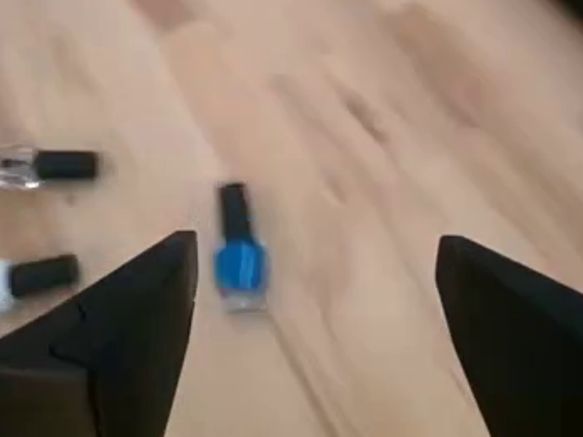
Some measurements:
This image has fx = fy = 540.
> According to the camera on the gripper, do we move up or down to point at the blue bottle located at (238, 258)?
Down
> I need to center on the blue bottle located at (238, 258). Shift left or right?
Left
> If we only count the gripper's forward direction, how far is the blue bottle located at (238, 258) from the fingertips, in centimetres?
12.8 centimetres
